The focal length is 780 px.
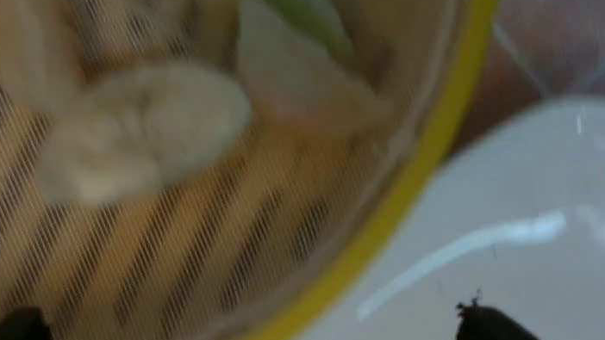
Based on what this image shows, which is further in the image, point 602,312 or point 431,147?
point 602,312

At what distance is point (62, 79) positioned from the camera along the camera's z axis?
0.682 feet

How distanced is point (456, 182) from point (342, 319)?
0.054 meters

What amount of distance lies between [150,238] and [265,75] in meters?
0.057

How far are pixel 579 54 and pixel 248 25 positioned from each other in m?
0.114

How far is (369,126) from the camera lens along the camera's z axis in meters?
0.205

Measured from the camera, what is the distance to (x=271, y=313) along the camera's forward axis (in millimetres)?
195

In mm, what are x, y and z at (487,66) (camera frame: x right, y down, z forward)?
(58, -33, 251)

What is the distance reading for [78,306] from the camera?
0.711ft

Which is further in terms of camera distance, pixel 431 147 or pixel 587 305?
pixel 587 305

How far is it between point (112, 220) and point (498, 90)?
0.126 m

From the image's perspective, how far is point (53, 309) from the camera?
216mm

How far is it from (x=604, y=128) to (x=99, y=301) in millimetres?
151

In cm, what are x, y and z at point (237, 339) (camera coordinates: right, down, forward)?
(-1.6, 4.3, 19.5)

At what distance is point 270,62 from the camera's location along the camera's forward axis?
205 millimetres

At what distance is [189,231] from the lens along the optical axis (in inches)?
8.63

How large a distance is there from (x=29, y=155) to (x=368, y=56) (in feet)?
0.321

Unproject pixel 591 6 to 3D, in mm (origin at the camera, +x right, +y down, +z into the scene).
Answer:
(91, -52, 256)

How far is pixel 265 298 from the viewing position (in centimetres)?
20.8

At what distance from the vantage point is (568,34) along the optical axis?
255 mm
